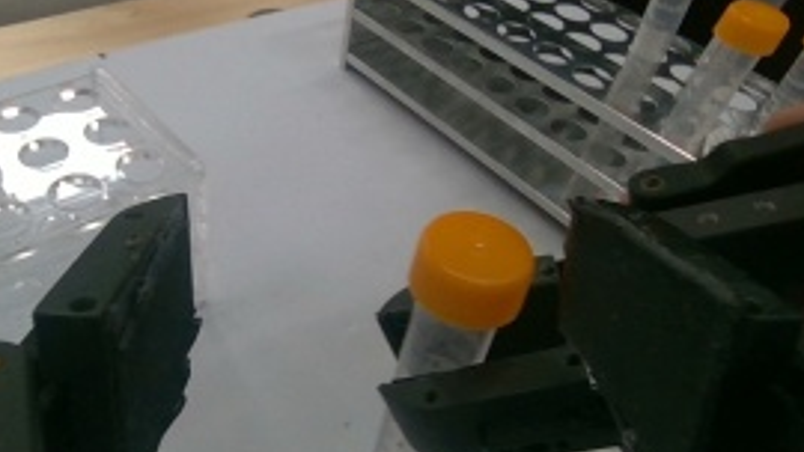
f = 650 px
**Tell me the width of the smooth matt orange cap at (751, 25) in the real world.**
Around 0.8 inches

